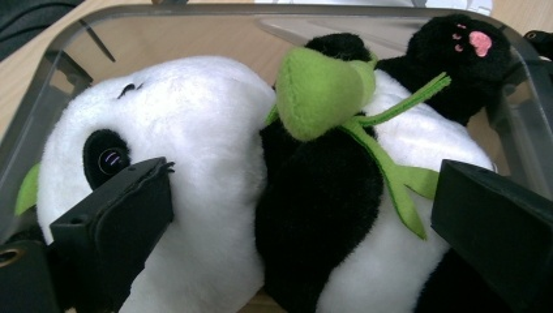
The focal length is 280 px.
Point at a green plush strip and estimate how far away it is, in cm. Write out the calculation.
Pixel: (25, 201)
Edges: (24, 211), (30, 169)
Apparent size = sqrt((30 - 24)^2 + (211 - 169)^2) = 42 px
Physical size: about 1.8 cm
Distance from the camera = focal length * physical size / apparent size = 280 * 1.8 / 42 = 12.0 cm
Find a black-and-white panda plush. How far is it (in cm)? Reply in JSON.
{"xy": [181, 111], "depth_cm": 11.1}
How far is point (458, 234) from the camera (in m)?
0.08
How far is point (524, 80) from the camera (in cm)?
13.0
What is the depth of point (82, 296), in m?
0.06
